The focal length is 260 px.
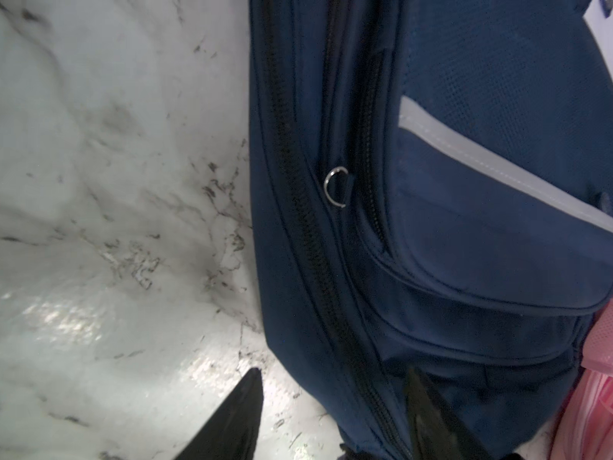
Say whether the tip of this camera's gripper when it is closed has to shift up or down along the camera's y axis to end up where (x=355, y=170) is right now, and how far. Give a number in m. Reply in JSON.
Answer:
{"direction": "up", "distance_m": 0.074}

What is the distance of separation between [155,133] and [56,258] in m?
0.053

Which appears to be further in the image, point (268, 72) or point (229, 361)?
point (229, 361)

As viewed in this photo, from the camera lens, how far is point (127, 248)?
0.104m

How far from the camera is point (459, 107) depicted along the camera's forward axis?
115 millimetres

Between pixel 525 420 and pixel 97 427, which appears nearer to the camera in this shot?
pixel 97 427

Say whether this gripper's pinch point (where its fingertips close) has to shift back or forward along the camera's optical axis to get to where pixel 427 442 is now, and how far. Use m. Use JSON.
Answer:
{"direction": "back", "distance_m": 0.022}

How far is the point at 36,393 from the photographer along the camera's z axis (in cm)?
9.9

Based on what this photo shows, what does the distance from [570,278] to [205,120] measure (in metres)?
0.248

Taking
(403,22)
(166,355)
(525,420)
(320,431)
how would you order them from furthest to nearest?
(525,420) → (320,431) → (166,355) → (403,22)

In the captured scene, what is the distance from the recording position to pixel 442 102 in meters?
0.110

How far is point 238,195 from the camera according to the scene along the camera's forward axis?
11.6cm

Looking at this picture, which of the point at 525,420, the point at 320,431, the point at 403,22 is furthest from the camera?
the point at 525,420

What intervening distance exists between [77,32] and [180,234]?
7.0 centimetres

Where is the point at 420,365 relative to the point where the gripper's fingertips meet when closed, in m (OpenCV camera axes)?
(0.057, 0.020, 0.044)

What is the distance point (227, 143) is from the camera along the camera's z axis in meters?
0.112

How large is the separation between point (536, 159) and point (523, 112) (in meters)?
0.030

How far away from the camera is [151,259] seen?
0.107m

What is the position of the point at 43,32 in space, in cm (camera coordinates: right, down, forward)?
(-8.3, -5.9, 8.8)

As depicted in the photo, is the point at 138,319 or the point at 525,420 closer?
the point at 138,319

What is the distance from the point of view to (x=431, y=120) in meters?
0.104

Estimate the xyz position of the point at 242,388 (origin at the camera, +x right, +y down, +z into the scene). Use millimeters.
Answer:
(-19, 46, 81)

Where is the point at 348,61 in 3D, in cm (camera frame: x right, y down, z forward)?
(1.7, -6.2, 10.0)

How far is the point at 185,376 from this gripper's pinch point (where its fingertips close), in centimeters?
6.5

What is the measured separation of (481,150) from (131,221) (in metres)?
0.155

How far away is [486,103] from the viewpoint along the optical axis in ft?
0.407

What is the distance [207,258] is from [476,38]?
6.08 inches
